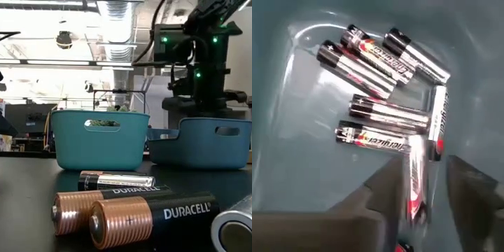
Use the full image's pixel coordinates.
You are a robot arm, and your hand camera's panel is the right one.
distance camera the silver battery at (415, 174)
14.0 cm
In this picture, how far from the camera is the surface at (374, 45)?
14.4 cm
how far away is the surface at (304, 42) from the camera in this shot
14.4 cm
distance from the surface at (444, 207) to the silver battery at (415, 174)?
3.5 cm
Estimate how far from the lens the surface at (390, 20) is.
14.8 cm
